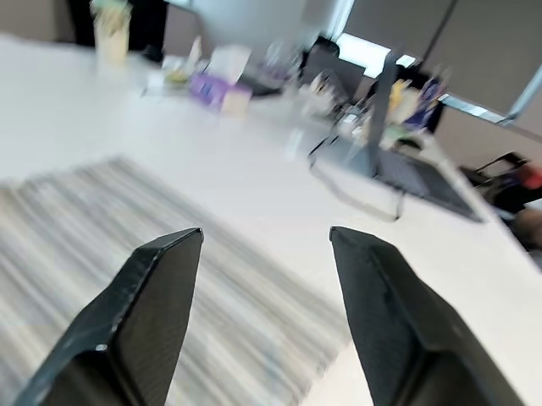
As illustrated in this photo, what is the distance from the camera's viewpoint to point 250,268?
24.3 cm

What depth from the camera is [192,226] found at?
0.859ft

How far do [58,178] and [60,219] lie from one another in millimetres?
63

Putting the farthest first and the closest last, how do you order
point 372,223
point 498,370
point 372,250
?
point 372,223
point 372,250
point 498,370

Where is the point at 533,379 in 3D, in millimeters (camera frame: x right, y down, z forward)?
(267, 163, 250)

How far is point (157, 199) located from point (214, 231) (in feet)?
0.239

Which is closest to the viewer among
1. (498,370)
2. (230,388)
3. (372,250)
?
(498,370)

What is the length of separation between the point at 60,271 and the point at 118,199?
9.4 cm

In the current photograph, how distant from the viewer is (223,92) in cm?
58.4

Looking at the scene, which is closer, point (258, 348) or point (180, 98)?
point (258, 348)

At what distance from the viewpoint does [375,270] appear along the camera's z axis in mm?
67

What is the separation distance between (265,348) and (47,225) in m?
0.200

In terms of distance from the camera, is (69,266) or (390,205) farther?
(390,205)

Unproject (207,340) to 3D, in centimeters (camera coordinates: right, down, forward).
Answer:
(-4.4, 8.4, 17.9)

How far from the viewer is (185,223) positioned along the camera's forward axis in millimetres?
262

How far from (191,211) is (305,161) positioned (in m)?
0.295

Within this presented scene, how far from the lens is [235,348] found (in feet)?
0.595

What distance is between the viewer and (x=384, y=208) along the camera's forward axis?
0.444 meters

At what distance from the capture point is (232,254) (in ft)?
0.822

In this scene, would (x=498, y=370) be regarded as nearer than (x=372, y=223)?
Yes

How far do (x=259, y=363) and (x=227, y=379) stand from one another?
0.081 ft

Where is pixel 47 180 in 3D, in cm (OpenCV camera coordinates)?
(-21.3, -3.7, 24.6)

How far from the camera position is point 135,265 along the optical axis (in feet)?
0.217
